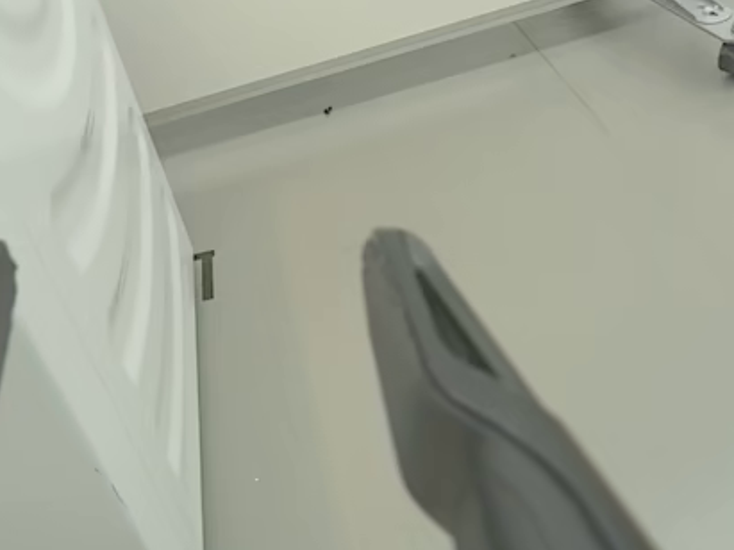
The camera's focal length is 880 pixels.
distance from camera to pixel 90,490:
46.1 centimeters
distant one of pixel 31,333, pixel 338,56:
Pixel 338,56
direct distance pixel 629,108–pixel 31,333:
74.5 centimeters
pixel 567,72 z distance from camera:
104.8 centimeters
